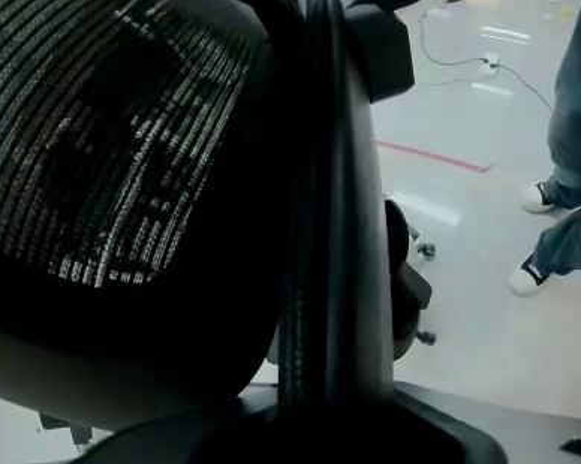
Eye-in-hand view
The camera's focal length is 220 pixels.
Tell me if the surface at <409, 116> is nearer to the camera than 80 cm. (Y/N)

N

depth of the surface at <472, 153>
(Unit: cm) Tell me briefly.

Looks like 88.4 cm.

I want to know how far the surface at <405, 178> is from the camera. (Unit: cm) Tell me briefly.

About 107.2 cm.

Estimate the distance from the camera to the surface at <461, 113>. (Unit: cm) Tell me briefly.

98.0 cm or so.

